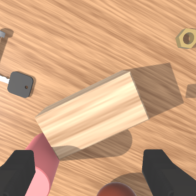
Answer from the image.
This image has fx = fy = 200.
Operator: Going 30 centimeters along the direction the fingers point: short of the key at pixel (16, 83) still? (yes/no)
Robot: No.
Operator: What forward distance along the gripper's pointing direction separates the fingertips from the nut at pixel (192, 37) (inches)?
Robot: The nut at pixel (192, 37): 5.6 inches.
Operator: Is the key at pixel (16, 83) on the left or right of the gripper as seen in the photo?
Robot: Left.
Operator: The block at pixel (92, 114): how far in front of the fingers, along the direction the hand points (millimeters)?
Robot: The block at pixel (92, 114): 92 millimeters.
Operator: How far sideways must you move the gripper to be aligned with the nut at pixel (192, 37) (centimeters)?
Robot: Approximately 11.7 centimeters right.
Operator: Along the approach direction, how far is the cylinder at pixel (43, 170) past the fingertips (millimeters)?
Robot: About 58 millimeters along the axis.
